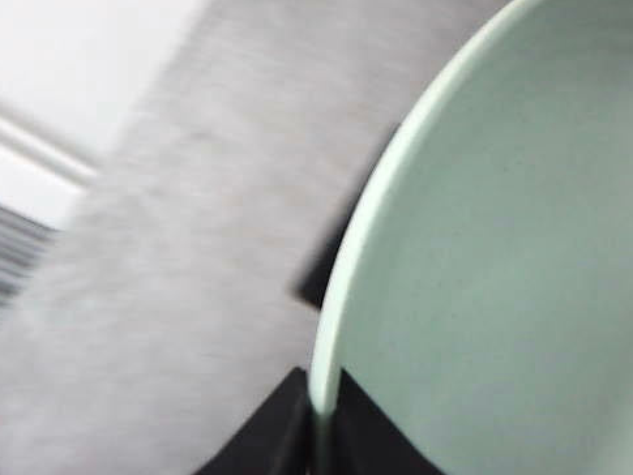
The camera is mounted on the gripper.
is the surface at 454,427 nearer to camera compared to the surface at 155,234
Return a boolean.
true
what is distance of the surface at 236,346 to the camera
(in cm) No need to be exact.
46
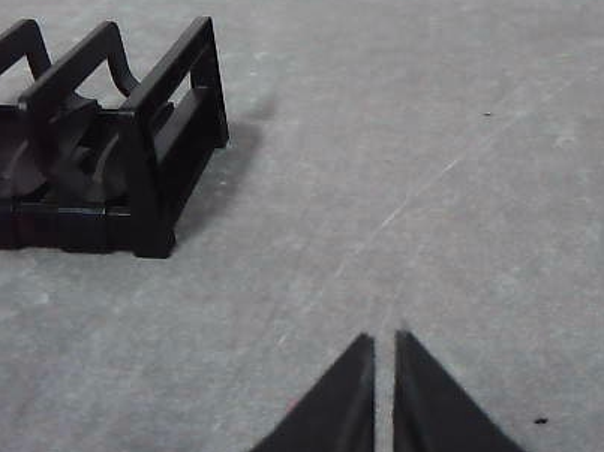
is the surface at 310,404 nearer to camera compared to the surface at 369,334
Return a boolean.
true
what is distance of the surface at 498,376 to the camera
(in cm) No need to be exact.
26
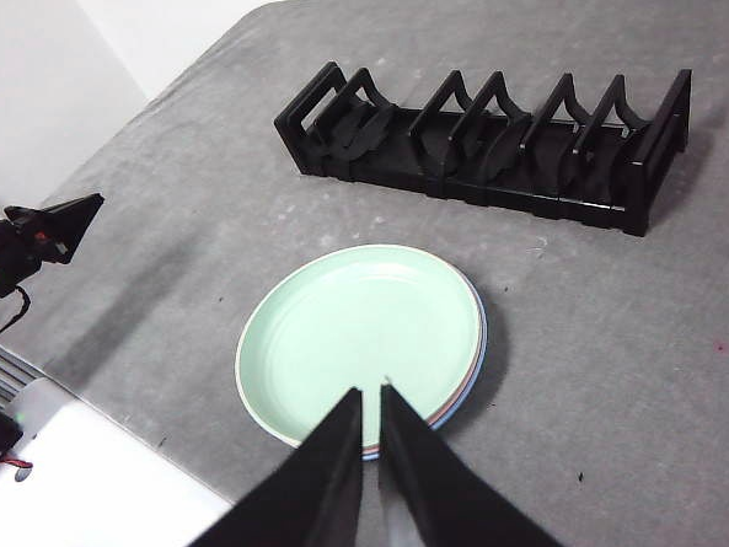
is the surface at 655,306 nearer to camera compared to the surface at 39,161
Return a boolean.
true
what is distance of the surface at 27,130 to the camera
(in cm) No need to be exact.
145
